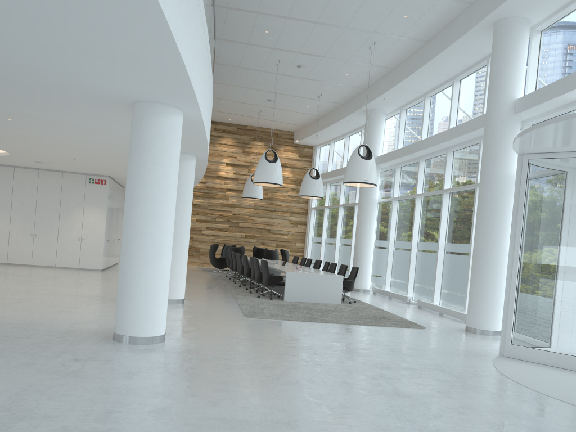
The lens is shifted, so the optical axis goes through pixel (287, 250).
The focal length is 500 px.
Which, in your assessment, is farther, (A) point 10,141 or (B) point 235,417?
(A) point 10,141

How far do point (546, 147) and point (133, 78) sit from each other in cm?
562

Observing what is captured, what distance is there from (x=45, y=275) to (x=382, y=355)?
33.4ft

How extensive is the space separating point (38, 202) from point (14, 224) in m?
0.99

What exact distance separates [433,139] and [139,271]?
9342 millimetres

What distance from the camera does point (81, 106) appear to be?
271 inches

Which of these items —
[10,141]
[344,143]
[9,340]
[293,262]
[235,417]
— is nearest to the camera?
[235,417]

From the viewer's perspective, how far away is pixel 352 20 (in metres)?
11.5

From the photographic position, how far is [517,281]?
7.62m

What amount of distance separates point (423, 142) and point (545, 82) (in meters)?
4.22

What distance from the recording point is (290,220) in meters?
23.8

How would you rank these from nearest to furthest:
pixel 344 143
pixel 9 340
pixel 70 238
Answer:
pixel 9 340 → pixel 70 238 → pixel 344 143

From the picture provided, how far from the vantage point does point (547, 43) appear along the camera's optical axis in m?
9.69

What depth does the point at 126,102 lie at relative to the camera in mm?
6495

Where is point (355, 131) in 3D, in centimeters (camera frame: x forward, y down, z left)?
(1989, -473, -268)

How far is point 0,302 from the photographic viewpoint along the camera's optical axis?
338 inches

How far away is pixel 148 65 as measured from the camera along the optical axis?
495 cm

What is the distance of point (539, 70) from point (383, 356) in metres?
6.86

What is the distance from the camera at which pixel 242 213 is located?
76.4ft

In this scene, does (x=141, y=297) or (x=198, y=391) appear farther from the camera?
(x=141, y=297)

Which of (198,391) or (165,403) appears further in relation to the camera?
(198,391)

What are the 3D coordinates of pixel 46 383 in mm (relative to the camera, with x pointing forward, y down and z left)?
(4536, 1213, 2197)

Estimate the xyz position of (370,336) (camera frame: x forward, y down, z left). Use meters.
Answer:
(8.43, 1.46, -1.39)
